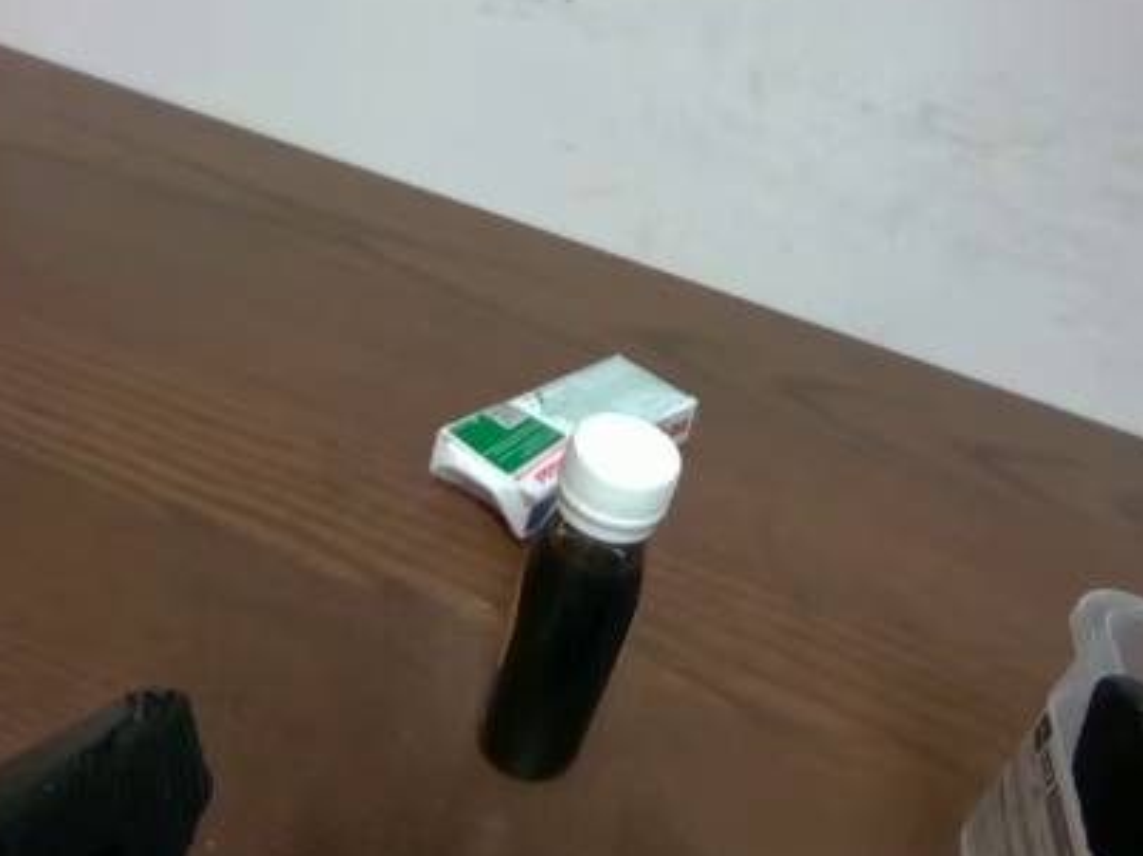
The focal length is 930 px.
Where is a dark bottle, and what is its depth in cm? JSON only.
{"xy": [621, 467], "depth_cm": 23.1}
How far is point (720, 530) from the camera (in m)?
0.407
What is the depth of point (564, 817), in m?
0.270
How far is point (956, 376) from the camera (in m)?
0.616
